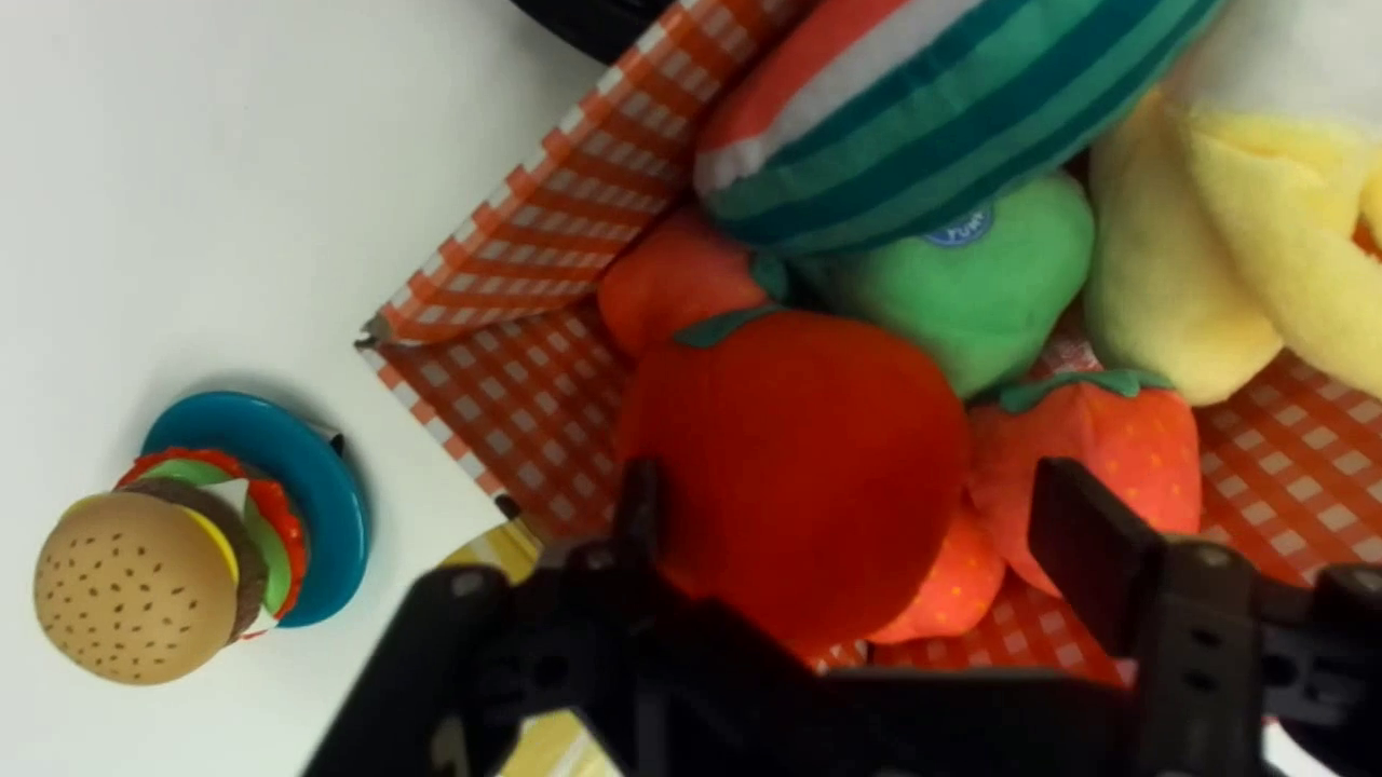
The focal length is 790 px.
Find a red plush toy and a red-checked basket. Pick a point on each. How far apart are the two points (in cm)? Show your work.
Red plush toy: at (794, 417), depth ~ 14.6 cm
Red-checked basket: at (487, 352), depth ~ 18.8 cm
Difference in the image plane ~ 6.9 cm
Depth difference = 18.8 - 14.6 = 4.2 cm
Total distance = sqrt(difference in the image plane**2 + depth difference**2) = sqrt(6.9**2 + 4.2**2) = 8.1 cm
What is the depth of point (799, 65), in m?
0.15
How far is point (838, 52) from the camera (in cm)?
14.1
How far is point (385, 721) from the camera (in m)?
0.09
